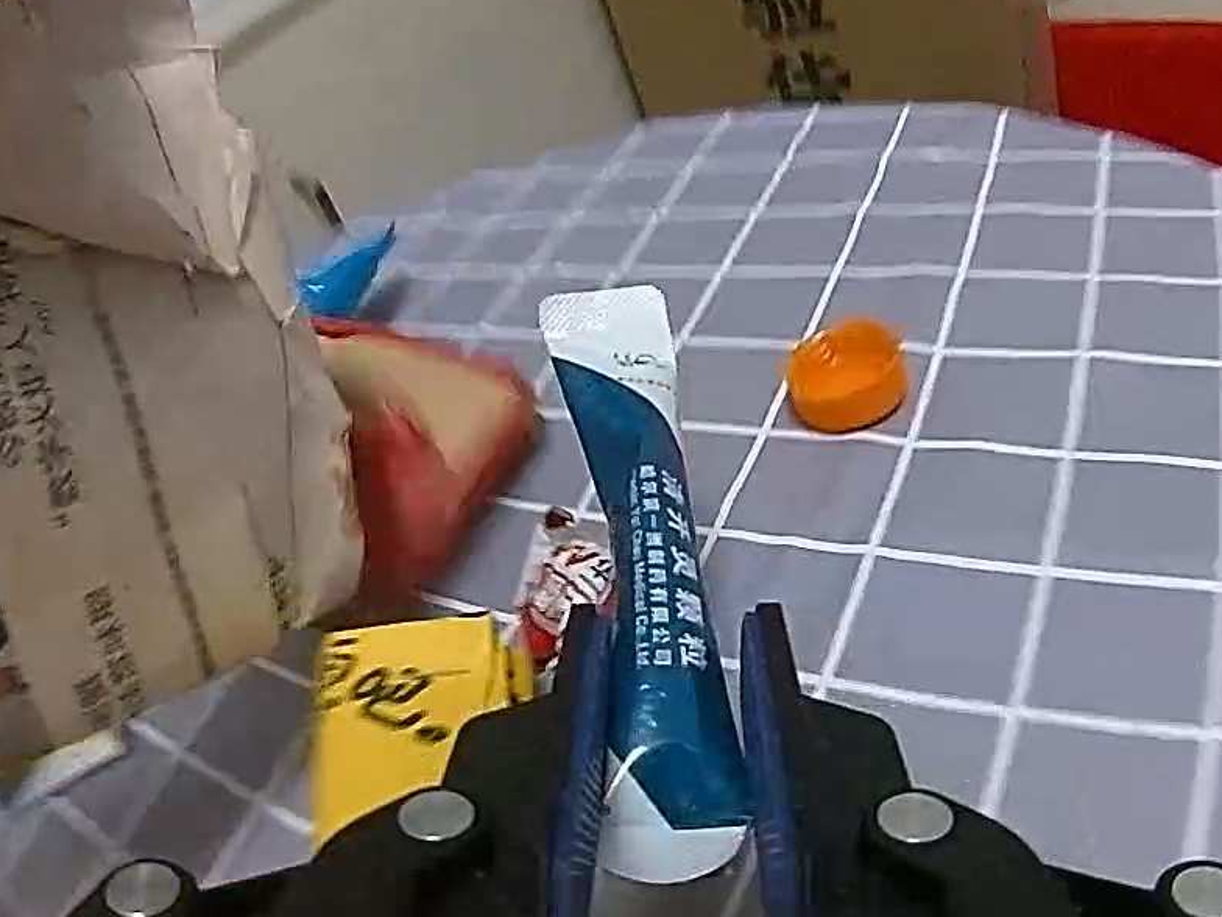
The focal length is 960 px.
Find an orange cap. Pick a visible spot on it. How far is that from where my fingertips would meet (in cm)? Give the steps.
Where the fingertips would meet: pixel (686, 659), depth ≈ 12.9 cm
Orange cap: pixel (847, 373), depth ≈ 23.3 cm
Forward = object depth − fingertip depth = 23.3 − 12.9 = 10.4 cm
Right of the fingertips ≈ 4.0 cm
Down from the fingertips ≈ -4.2 cm
Distance = √(forward² + right² + down²) = √(10.4² + 4.0² + (-4.2)²) = 11.9 cm
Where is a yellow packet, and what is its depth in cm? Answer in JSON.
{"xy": [407, 697], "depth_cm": 16.4}
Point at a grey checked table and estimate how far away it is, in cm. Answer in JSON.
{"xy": [1218, 604], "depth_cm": 16.5}
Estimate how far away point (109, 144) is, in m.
0.13
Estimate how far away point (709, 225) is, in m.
0.33
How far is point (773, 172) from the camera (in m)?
0.34
